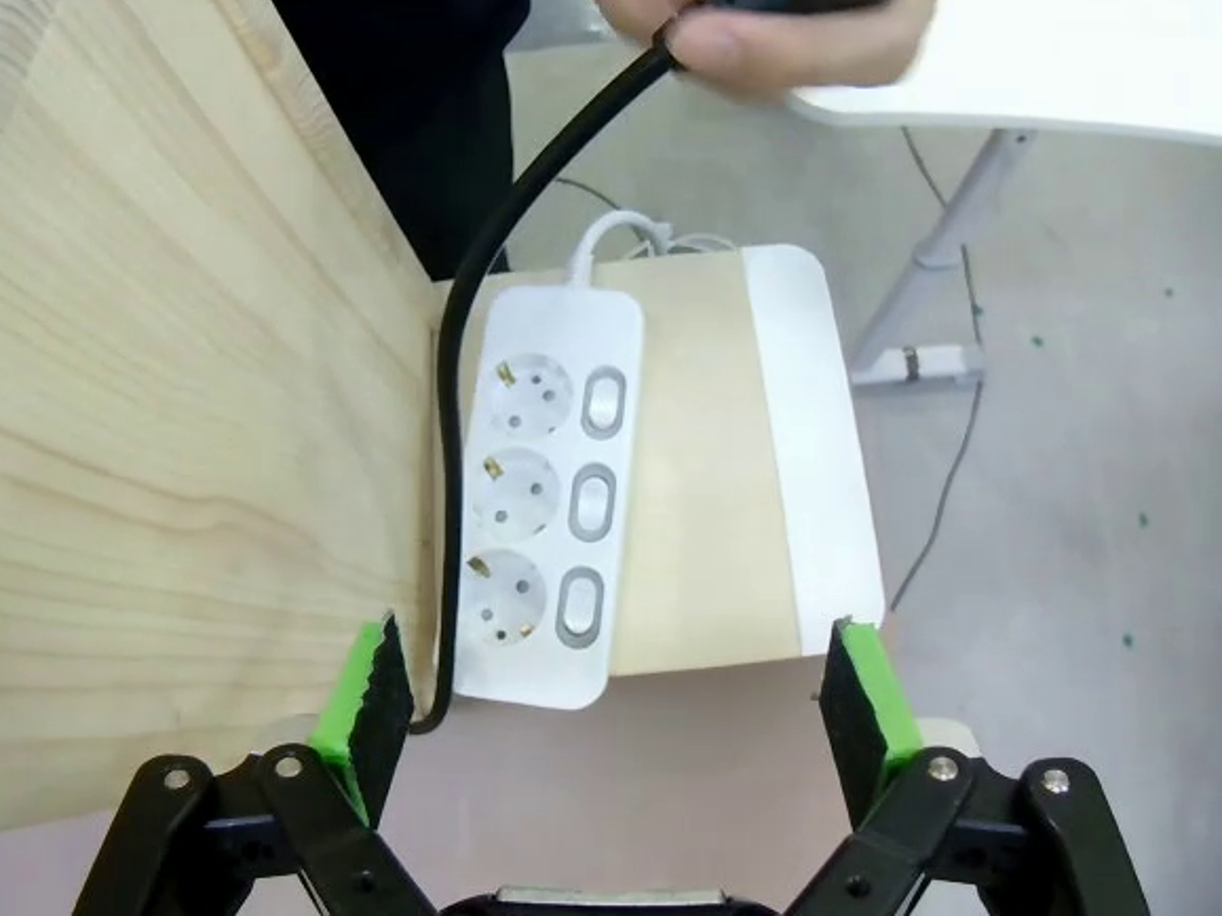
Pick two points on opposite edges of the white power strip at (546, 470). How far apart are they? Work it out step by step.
Real size ~ 17.6 cm
Edges: (523, 704), (565, 288)
Apparent size = sqrt((565 - 523)**2 + (704 - 288)**2) = 418 px
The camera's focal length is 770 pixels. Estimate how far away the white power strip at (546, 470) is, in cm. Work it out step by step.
Depth = focal length * real size / apparent size = 770 * 17.6 / 418 = 32.4 cm
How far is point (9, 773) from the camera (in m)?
0.083
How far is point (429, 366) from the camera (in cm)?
35.5
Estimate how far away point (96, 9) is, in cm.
10.8
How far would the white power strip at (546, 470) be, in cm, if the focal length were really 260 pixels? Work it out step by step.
Depth = focal length * real size / apparent size = 260 * 17.6 / 418 = 10.9 cm
